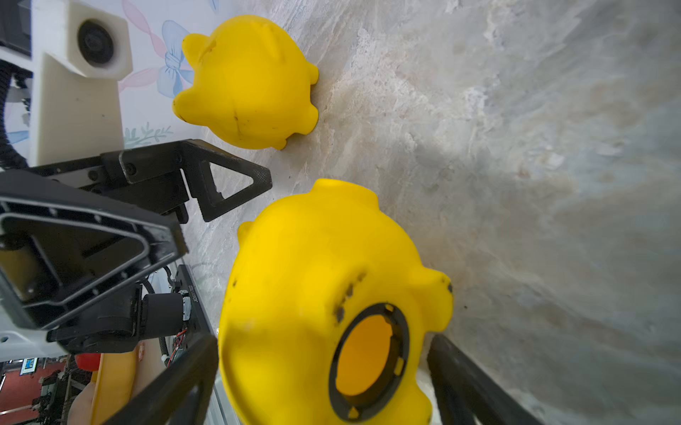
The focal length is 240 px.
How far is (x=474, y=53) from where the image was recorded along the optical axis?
0.144 meters

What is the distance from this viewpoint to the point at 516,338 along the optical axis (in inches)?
4.37

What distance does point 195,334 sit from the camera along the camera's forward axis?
353 mm

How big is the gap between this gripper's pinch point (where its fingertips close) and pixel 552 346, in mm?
98

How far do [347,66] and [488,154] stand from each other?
150 mm

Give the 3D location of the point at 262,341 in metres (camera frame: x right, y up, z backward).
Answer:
(-0.022, -0.041, -0.082)

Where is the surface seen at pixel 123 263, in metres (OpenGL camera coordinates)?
(-0.086, -0.020, -0.102)

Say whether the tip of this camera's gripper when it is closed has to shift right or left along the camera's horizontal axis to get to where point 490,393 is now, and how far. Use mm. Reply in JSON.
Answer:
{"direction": "right", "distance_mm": 44}

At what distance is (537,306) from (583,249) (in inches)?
1.15

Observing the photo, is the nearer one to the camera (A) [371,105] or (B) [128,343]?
(A) [371,105]

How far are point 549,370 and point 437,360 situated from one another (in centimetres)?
5.8

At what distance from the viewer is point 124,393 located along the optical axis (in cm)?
55.5

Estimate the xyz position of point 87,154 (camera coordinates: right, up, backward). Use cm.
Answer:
(-14.5, 3.3, -14.5)

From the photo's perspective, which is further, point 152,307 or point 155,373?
point 155,373

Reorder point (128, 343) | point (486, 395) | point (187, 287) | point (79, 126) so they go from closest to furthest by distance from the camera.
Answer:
point (486, 395), point (79, 126), point (128, 343), point (187, 287)

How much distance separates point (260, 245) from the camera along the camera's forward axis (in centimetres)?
9.5

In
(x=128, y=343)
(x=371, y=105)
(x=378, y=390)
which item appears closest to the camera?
(x=378, y=390)

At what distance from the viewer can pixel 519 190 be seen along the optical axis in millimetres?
119

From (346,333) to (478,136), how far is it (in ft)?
0.410

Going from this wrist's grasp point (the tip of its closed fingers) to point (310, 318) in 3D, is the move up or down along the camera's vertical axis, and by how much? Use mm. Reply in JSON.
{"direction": "up", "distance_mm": 18}

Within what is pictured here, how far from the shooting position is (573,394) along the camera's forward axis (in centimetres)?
9.7

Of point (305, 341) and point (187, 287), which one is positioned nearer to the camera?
point (305, 341)

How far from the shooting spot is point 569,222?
4.12 inches

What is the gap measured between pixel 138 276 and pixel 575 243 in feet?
0.623

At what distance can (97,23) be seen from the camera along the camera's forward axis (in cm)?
12.5

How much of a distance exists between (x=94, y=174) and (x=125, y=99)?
0.492 m

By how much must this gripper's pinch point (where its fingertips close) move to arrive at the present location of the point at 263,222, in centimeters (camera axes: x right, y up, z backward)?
(-2.7, 4.6, -0.6)
